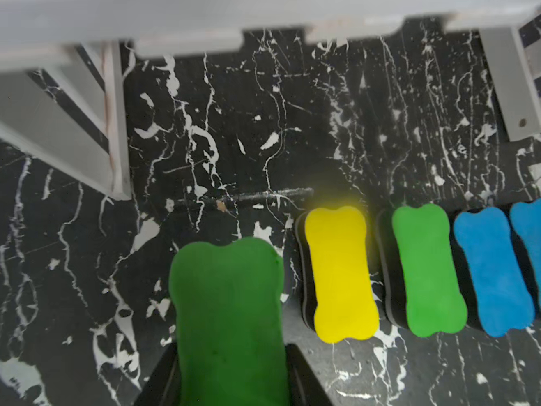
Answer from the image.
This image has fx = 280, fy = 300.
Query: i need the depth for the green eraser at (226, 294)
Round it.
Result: It's 9 centimetres away.
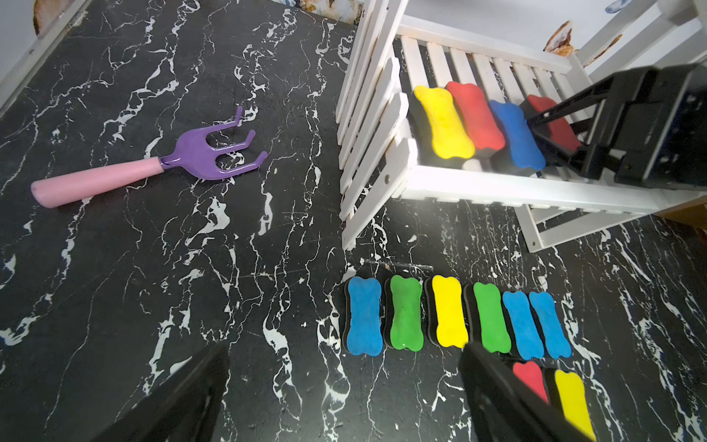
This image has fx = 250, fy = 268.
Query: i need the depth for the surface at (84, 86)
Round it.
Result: It's 30 centimetres away.
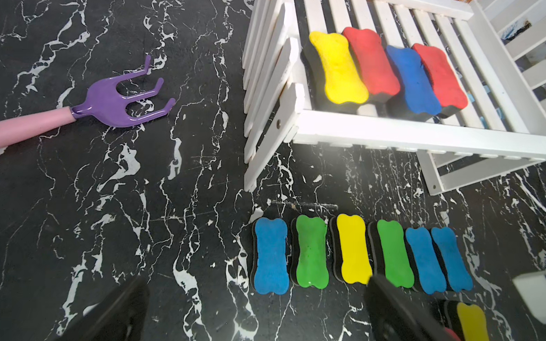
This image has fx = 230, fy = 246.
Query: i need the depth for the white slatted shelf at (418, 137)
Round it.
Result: It's 19 centimetres away.
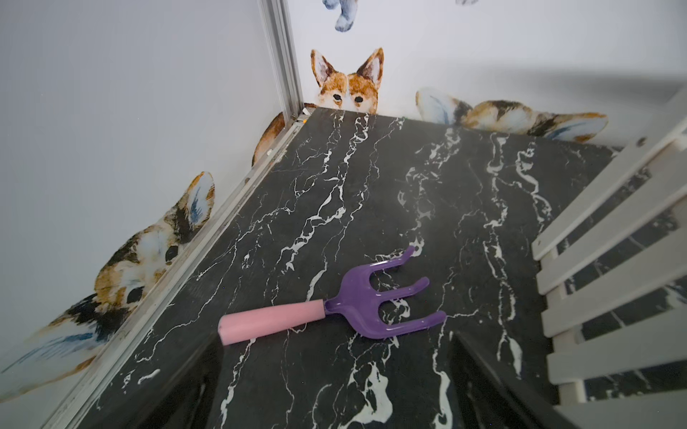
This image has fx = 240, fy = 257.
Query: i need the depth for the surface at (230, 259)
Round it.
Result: It's 30 centimetres away.
